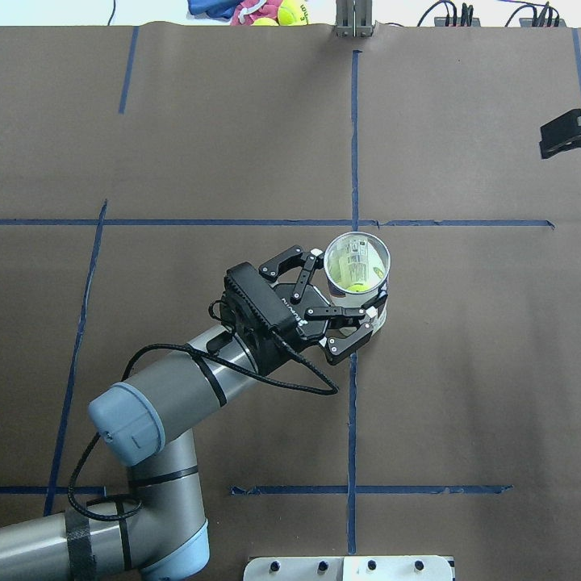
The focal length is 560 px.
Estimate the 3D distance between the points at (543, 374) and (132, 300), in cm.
61.7
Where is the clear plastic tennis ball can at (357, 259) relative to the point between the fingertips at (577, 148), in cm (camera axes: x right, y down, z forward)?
-26.9, 13.4, 2.6
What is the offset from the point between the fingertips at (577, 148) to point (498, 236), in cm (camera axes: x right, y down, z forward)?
-4.9, 8.8, 20.5
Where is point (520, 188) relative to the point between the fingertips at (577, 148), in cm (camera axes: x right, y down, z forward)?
-0.6, 0.7, 23.6
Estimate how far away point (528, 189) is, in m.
0.924
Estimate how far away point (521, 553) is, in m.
0.732
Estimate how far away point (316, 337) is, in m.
0.618
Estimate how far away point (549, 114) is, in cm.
97.5
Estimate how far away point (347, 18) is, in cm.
99.3
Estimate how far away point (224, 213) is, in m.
0.899
